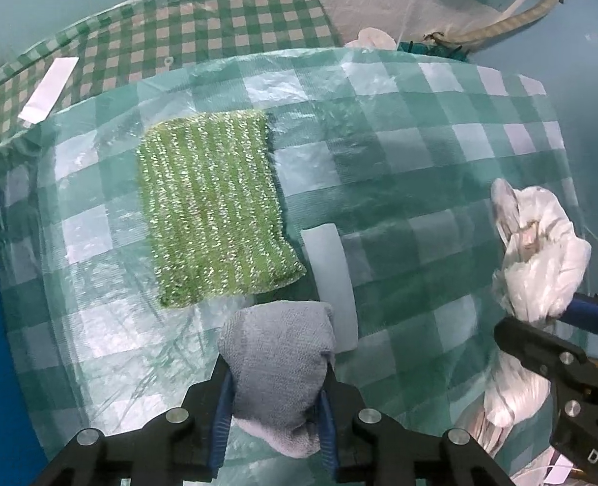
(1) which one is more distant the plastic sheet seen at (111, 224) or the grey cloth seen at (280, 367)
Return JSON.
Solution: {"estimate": "plastic sheet"}
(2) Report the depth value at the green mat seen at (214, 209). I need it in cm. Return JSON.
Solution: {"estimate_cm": 14.8}
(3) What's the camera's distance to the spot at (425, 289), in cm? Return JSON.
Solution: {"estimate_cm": 17.3}
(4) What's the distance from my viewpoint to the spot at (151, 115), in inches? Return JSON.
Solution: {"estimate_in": 6.4}
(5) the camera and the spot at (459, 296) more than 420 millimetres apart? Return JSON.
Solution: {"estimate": false}
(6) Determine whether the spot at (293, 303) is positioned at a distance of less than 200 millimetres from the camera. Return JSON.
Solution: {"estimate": true}
